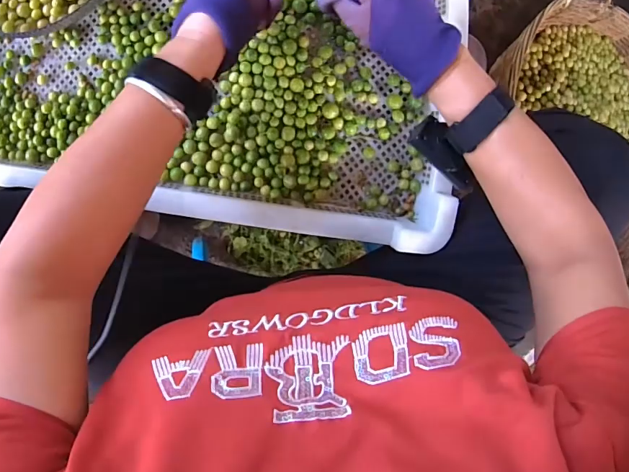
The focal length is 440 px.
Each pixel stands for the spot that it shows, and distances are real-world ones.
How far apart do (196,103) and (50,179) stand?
0.12m

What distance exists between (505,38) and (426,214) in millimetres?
562

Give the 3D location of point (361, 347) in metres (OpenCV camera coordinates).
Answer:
(0.030, 0.065, 0.254)

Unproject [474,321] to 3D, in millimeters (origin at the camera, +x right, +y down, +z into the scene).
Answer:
(104, 55, 265)

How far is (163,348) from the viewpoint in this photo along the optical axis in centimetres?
25.0

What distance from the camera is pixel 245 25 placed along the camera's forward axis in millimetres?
327

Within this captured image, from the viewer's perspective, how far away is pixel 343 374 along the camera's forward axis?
243mm

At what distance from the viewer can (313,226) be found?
447 millimetres

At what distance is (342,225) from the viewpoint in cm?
45.0

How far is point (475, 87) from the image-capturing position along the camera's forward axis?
323 mm

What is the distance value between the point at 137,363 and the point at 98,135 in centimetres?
15.6

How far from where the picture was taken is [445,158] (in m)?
0.38

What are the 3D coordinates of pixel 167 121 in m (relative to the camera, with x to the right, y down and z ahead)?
(-0.104, -0.082, 0.296)

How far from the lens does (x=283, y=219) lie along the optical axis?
0.45 m

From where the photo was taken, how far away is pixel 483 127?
1.090 ft
